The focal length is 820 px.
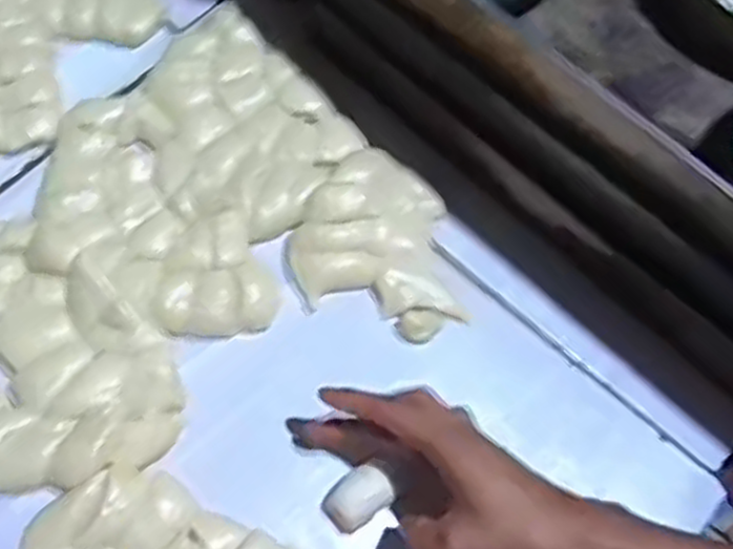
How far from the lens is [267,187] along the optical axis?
1.933 ft

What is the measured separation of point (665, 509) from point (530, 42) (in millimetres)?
296

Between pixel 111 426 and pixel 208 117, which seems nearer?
pixel 111 426

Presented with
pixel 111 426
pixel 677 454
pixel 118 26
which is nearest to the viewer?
pixel 111 426

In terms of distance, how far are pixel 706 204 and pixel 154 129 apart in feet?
1.20

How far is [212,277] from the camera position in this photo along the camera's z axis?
0.56 meters

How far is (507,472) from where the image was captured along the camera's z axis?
47.7 cm

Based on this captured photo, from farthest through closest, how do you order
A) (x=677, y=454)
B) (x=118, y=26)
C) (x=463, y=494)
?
(x=118, y=26) → (x=677, y=454) → (x=463, y=494)

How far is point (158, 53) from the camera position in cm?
62.5

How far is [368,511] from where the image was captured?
0.51 meters

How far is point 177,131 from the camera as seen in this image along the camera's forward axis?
596 millimetres

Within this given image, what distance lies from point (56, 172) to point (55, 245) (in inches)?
2.47

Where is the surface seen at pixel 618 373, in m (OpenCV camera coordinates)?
(0.163, 0.064, 0.587)

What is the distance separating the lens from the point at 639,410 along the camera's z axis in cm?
58.1

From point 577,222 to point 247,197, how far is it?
0.736 ft

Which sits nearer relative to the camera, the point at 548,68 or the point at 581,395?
the point at 548,68

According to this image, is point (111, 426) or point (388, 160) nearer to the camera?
point (111, 426)

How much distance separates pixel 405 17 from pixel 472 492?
296 mm

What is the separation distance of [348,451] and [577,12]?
0.33 metres

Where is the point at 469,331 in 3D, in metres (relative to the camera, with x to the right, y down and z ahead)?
(0.067, 0.037, 0.586)

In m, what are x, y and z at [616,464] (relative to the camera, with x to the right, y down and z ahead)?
(0.154, 0.118, 0.562)

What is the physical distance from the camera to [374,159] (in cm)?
60.5

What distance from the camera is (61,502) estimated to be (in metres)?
0.48
